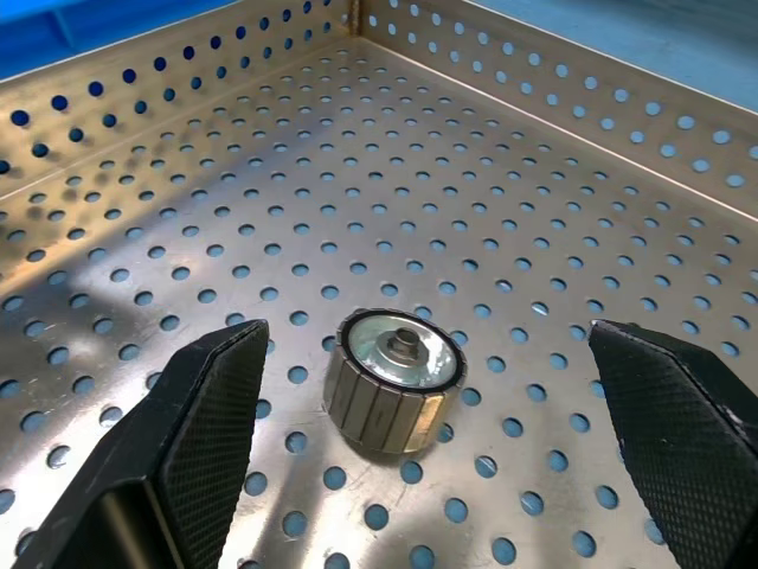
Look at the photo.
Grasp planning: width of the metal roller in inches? 1.3 inches
